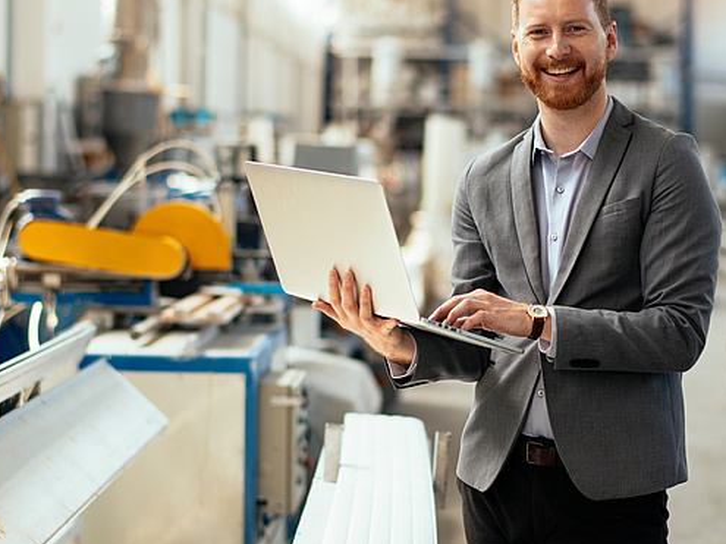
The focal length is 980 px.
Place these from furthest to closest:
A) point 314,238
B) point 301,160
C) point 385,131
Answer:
1. point 385,131
2. point 301,160
3. point 314,238

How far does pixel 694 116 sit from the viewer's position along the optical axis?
58.9 feet

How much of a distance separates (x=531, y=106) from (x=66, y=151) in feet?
27.2

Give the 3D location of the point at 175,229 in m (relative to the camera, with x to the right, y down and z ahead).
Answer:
(-0.50, -0.11, 2.67)

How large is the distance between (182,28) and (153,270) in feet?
28.4

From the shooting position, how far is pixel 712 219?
4.37ft

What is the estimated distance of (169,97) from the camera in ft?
29.2

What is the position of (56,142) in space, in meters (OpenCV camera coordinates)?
(-2.18, -0.92, 7.13)

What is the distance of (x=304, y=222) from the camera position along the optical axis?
136 cm

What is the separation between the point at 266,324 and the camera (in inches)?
123

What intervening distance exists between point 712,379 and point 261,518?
14.6ft

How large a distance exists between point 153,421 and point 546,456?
864mm

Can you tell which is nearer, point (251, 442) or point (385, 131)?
point (251, 442)

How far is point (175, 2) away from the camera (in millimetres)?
10505

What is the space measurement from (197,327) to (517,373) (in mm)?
1539

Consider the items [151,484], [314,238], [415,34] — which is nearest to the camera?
[314,238]

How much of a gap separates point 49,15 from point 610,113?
6.32 metres

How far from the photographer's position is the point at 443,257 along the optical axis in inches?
269

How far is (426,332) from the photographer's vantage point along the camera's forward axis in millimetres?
1453

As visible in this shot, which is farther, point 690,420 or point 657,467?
point 690,420

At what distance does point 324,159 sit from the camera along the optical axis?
3.73m

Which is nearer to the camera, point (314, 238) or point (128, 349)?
point (314, 238)

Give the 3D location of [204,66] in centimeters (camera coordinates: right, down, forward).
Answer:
(-177, -230, 1115)
